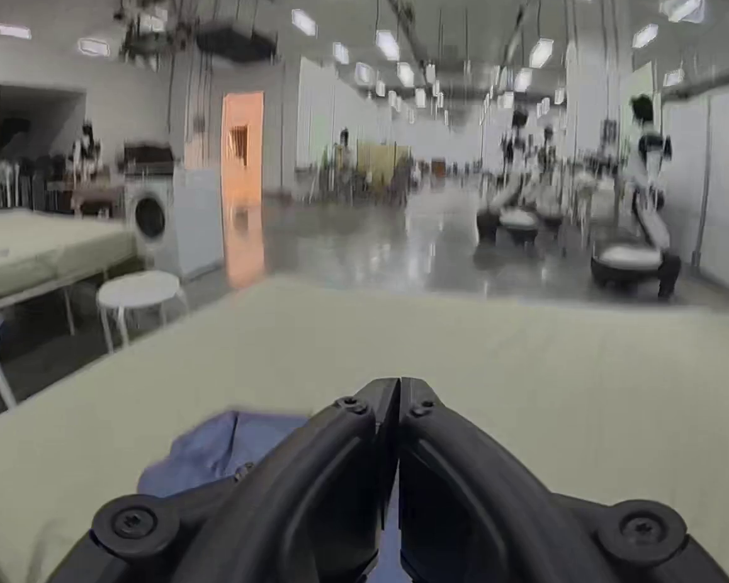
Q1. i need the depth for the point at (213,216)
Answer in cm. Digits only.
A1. 263

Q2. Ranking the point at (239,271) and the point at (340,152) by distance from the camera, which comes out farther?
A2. point at (340,152)

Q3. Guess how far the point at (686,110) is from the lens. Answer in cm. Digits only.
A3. 241

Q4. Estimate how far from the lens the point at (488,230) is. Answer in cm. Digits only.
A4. 383

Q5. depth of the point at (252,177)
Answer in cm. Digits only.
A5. 754

